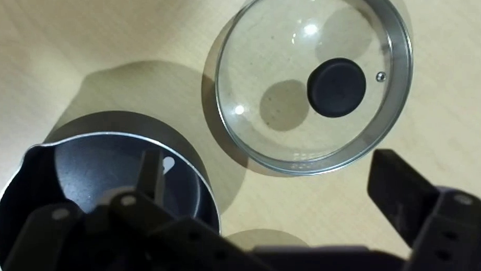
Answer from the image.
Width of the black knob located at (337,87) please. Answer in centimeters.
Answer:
About 5.4 cm, judging by the image.
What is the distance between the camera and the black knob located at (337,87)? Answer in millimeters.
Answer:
I'd estimate 350 mm.
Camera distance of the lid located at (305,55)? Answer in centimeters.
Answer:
I'd estimate 41.8 cm.
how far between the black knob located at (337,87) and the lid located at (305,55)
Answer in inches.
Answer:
About 3.2 in, straight-line.
